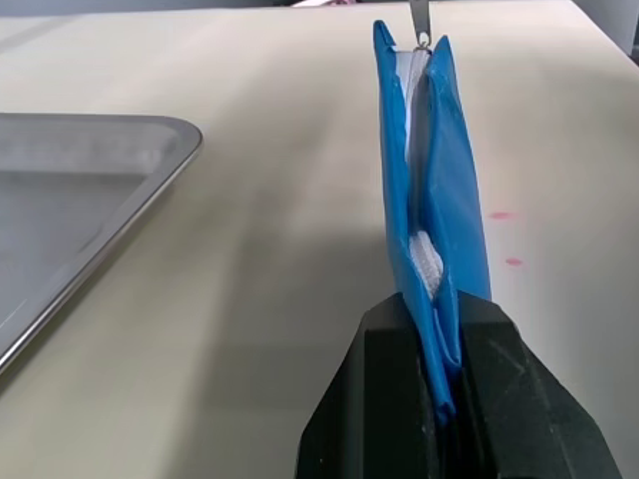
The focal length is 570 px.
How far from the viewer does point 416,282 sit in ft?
0.25

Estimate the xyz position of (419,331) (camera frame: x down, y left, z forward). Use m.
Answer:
(0.012, -0.013, 0.072)

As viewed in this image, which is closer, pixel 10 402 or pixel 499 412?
pixel 499 412

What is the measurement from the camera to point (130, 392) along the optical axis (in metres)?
0.18

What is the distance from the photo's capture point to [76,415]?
17.5cm

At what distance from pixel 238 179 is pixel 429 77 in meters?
0.19

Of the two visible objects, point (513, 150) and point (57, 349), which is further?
point (513, 150)

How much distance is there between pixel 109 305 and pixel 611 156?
25.1 cm

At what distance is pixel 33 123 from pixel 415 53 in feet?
0.92

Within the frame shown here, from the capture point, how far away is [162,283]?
0.23 meters

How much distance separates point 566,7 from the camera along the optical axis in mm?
713

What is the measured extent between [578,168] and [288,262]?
0.16 m

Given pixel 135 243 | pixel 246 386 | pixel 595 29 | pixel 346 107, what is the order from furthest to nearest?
pixel 595 29 > pixel 346 107 > pixel 135 243 > pixel 246 386

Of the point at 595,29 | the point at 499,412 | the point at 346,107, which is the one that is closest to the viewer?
the point at 499,412

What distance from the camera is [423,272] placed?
78 mm

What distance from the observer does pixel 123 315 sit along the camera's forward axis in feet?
0.70

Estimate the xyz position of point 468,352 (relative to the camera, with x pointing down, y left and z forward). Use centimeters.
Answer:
(1.4, -1.8, 6.8)

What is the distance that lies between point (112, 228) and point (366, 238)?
0.340ft

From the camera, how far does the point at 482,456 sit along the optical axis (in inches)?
2.28

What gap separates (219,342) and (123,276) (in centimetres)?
6.4

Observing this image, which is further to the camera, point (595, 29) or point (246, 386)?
point (595, 29)

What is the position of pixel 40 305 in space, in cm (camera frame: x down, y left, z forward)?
(2.2, 9.3, 19.6)

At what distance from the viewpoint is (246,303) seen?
0.21 metres
